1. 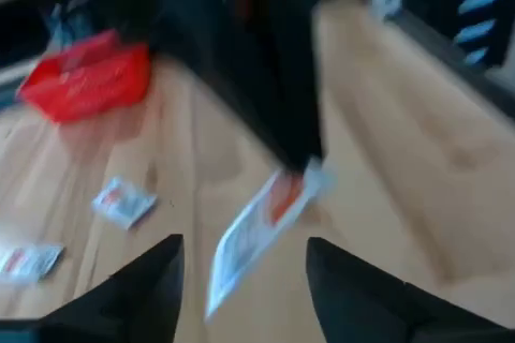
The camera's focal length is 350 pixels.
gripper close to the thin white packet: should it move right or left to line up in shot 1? left
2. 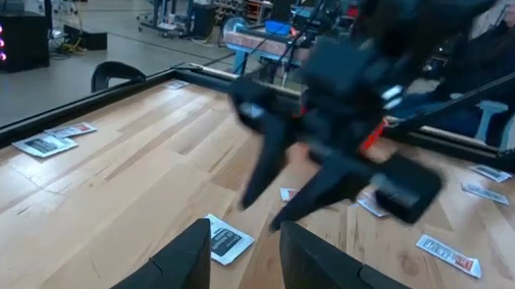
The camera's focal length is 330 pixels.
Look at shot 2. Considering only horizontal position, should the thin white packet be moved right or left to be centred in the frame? left
